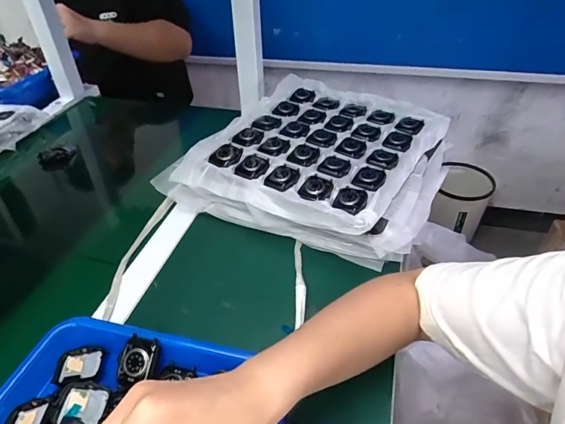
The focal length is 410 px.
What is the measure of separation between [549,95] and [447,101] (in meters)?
0.262

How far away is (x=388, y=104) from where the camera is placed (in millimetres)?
618

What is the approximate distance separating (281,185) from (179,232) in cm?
15.4

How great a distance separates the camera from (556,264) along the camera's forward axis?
270 mm

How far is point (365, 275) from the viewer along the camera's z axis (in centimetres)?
49.7

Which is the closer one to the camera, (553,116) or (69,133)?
(69,133)

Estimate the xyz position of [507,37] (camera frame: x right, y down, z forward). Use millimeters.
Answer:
(559, -434, 1013)

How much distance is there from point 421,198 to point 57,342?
0.438m

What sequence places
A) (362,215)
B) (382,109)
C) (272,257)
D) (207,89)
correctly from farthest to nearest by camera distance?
1. (207,89)
2. (382,109)
3. (272,257)
4. (362,215)

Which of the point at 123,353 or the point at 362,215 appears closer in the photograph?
the point at 123,353

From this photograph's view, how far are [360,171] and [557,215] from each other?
1.080 metres

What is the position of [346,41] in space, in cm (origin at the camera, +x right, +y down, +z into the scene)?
(16.0, -42.3, 101.3)

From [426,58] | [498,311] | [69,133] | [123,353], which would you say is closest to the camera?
[498,311]

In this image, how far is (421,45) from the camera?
3.373 feet

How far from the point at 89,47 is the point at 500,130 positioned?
1.065 m

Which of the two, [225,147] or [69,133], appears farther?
[69,133]

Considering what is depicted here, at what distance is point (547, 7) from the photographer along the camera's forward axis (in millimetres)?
918

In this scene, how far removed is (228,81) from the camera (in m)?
1.252

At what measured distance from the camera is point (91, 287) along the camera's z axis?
100.8cm

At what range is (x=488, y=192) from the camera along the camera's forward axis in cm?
120.1

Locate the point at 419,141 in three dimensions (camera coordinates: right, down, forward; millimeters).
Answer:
(187, -96, 560)

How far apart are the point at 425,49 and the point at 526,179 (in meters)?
0.510

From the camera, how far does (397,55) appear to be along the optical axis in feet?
3.608
